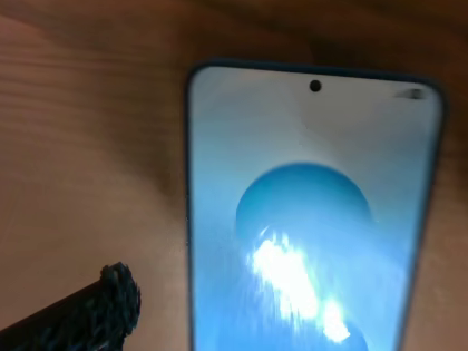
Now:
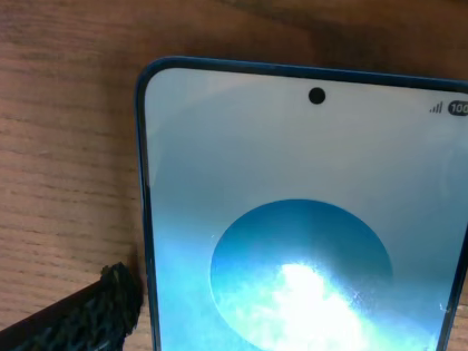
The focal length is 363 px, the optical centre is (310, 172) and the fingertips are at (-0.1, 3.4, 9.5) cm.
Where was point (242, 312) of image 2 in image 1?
[256, 266]
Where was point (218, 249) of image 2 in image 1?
[242, 203]
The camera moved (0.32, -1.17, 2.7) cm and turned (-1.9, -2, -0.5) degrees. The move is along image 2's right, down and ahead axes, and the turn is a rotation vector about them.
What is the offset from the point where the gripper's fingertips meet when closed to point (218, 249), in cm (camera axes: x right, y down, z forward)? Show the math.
In image 1: (242, 203)
Lens distortion: small
Without the rotation = (242, 203) rotated by (1.9, 2, 0.5) degrees = (255, 190)
Parallax in y = 190 - 249 = -59 px
Pixels from centre = 190 - 172 = 18 px
Depth = (focal length × move down - pixels from centre × move ahead) / parallax = (363 × (-1.17) - 18 × 2.7) / (-59) = (-424.71 - 48.6) / (-59) = -473.31 / (-59) = 8.0 cm
Right of the camera = (x - centre x) × depth / focal length = (218 - 310) × 8.0 / 363 = -2.0 cm
Down from the camera = (y - centre y) × depth / focal length = (249 - 172) × 8.0 / 363 = 1.7 cm
From the fingertips = (right, down, depth) - fingertips = (-2.0, 1.7, 8.0) - (-0.1, 3.4, 9.5) = (-1.9, -1.7, -1.5) cm
Between the fingers? no
